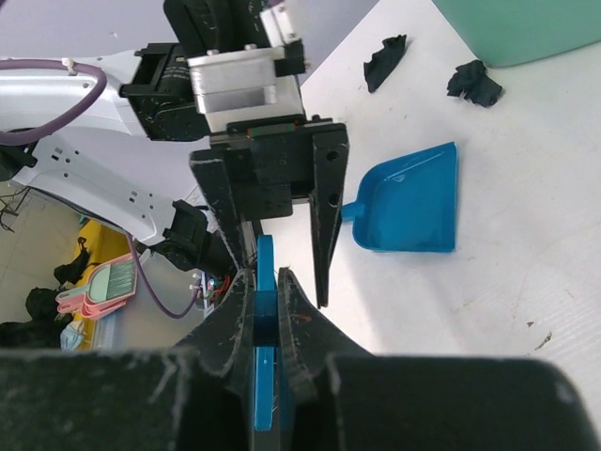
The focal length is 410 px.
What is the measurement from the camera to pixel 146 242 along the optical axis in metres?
0.56

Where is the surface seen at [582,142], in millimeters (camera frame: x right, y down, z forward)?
(241, -71, 363)

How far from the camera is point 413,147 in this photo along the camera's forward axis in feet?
1.64

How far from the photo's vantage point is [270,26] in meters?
0.19

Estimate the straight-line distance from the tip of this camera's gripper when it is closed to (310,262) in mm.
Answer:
392

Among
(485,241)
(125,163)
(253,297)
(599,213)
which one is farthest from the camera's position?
(125,163)

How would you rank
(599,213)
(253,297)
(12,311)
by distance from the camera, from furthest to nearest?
1. (12,311)
2. (599,213)
3. (253,297)

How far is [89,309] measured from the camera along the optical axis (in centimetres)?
91.3

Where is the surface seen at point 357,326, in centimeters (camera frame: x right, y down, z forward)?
(5.9, 10.9, 44.2)

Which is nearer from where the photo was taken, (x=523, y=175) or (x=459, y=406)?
(x=459, y=406)

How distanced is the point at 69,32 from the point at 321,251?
666 millimetres

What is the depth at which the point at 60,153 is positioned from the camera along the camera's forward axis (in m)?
0.46

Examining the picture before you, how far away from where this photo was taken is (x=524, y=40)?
1.330ft

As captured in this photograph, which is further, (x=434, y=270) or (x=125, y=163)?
(x=125, y=163)

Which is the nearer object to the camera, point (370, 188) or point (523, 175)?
point (523, 175)

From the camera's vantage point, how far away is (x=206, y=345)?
0.08m

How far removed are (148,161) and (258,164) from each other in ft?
2.21

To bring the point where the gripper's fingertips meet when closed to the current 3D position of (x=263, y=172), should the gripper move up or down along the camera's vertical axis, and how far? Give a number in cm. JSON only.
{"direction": "up", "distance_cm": 5.4}

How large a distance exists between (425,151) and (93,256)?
9.397ft

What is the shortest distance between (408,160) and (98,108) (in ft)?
1.10

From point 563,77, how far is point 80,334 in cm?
250.7

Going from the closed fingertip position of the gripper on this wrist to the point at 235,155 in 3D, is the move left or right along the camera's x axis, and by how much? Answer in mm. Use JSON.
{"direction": "left", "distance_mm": 29}

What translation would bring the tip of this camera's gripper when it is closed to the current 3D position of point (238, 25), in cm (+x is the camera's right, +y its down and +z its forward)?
(-2.6, -14.4, 10.3)

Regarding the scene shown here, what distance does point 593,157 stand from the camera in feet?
1.15

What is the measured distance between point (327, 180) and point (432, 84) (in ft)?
1.11

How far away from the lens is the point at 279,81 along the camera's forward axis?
0.728 feet

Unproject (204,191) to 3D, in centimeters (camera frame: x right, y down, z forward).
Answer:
(-6.3, -2.2, 25.5)
